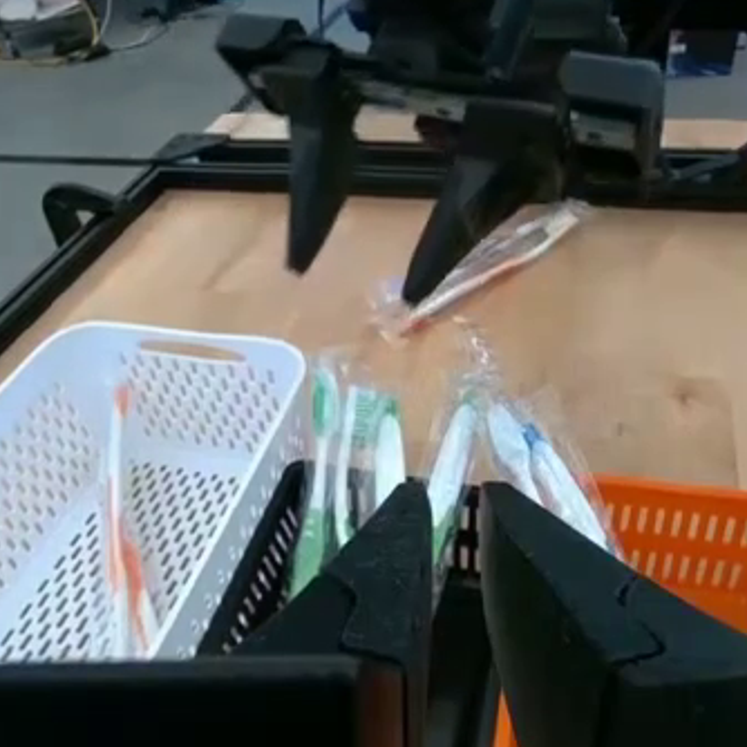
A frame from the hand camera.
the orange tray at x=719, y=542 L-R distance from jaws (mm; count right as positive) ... 133
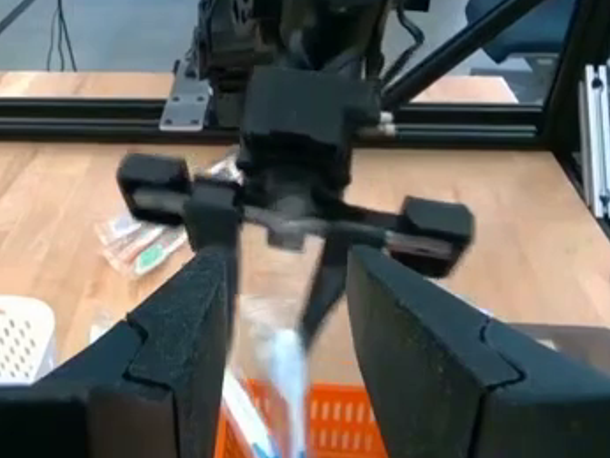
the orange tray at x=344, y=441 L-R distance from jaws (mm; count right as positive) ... 61
